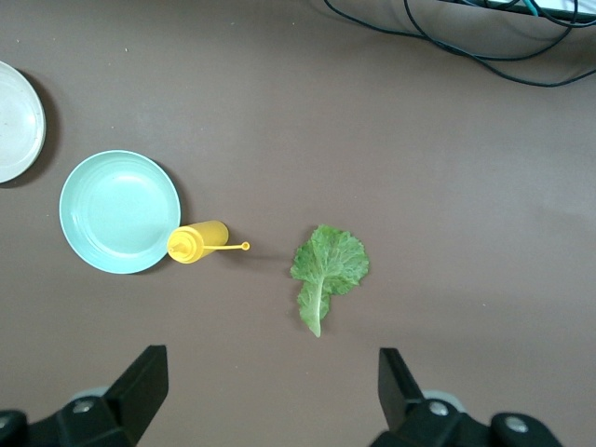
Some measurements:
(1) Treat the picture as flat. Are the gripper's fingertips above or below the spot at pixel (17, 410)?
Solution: Above
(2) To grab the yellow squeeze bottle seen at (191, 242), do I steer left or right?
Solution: Left
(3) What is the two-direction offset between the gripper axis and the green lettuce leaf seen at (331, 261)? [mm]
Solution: 65 mm to the right and 46 mm down
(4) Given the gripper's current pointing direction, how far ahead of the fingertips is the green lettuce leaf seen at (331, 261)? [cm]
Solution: Roughly 41.2 cm
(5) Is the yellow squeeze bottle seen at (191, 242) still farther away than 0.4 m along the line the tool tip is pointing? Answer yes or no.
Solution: No
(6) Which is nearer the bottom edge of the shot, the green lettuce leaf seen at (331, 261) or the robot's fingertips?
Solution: The robot's fingertips
